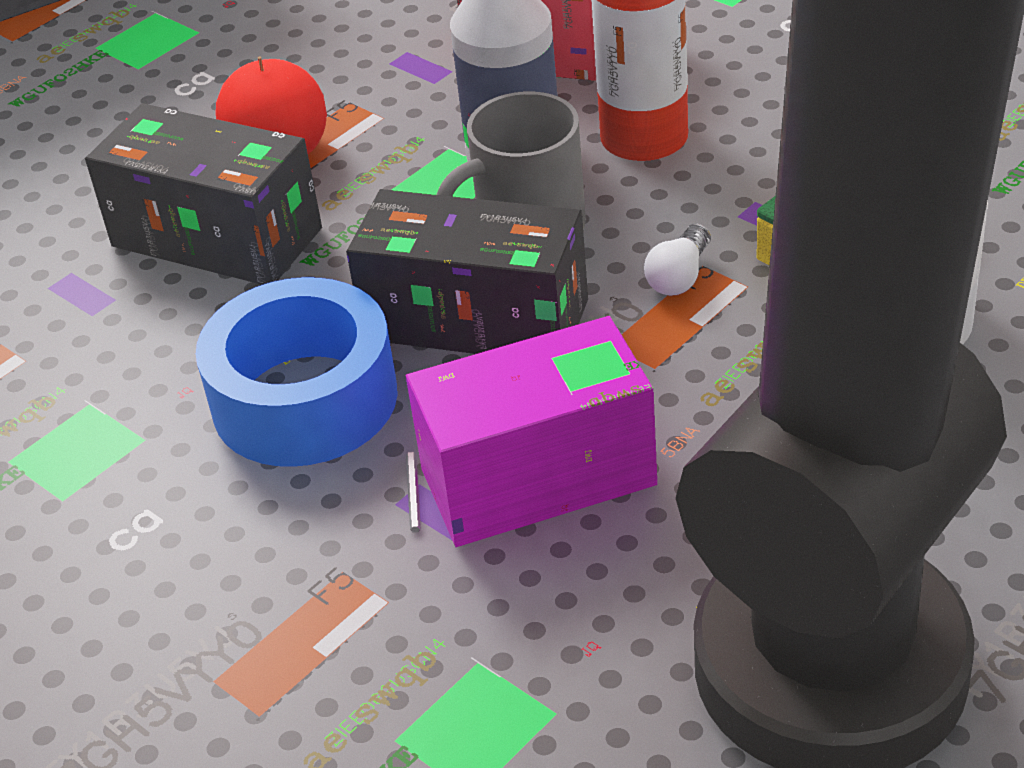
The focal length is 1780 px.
pixel column 699, row 575 depth from viewpoint: 924 mm
camera-to-bulb at pixel column 676, row 261 distance: 1066 mm
the box at pixel column 206, row 193 distance to camera: 1094 mm
the box at pixel column 206, row 193 / the bulb at pixel column 676, row 261 distance: 291 mm
